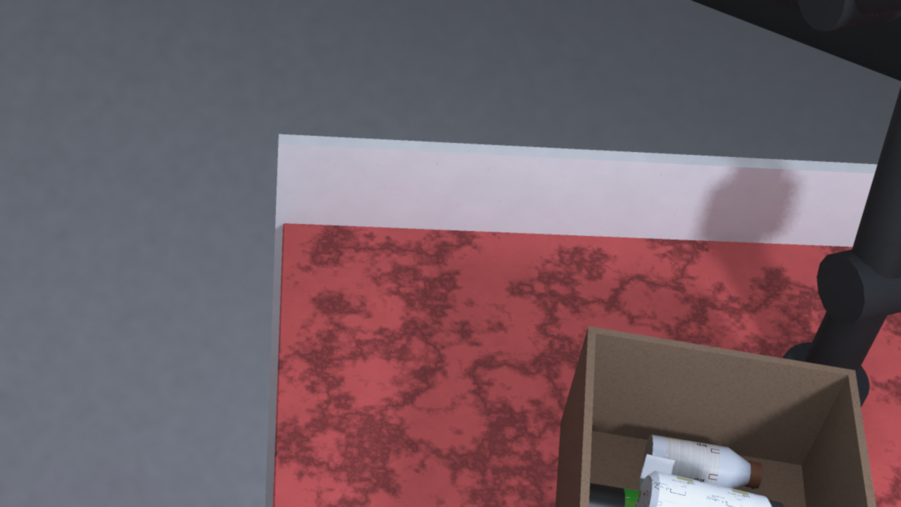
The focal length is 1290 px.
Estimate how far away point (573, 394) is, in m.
1.467
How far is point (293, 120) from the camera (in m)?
3.134
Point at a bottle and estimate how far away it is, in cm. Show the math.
Position in the image: (706, 462)
Endpoints: (646, 448), (761, 475)
Span in the image = √((761 − 646)² + (475 − 448)²) = 118 px
Real span ≈ 13.5 cm
Depth = focal length × real span ÷ span in the image = 1290 × 13.5 ÷ 118 = 147.6 cm
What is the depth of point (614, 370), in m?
1.464
